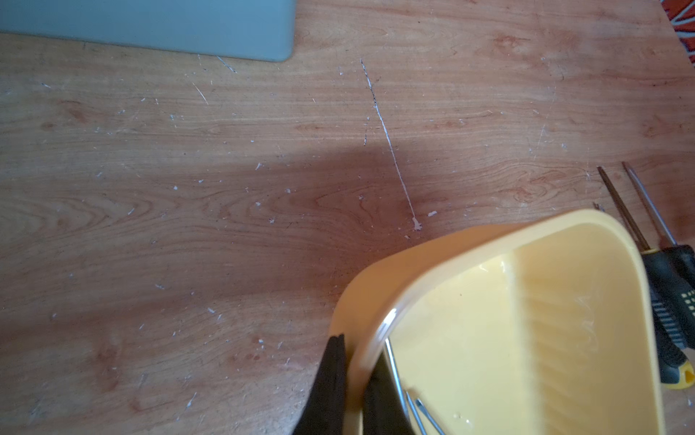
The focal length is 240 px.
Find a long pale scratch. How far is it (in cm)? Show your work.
Location: (416, 224)
Endpoints: (363, 62), (419, 230)
Span in the image = sqrt((419 - 363)**2 + (230 - 62)**2) = 177 px
Physical span ~ 17.7 cm
Depth = focal length * physical span / span in the image = 240 * 17.7 / 177 = 24.0 cm
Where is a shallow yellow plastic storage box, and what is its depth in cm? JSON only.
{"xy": [512, 311], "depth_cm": 17.6}
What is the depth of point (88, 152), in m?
0.202
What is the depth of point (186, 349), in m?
0.189
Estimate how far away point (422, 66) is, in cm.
27.8
